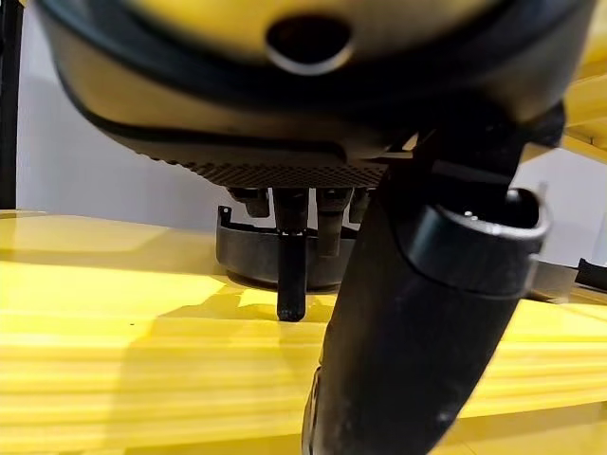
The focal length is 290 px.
| farther from viewpoint the spot at pixel (477, 286) vs the spot at pixel (98, 388) | The spot at pixel (98, 388) |
| the spot at pixel (127, 322)-the spot at pixel (395, 239) closer to camera | The spot at pixel (395, 239) |
| lens-to-spot at pixel (446, 161) distance | 61 millimetres |
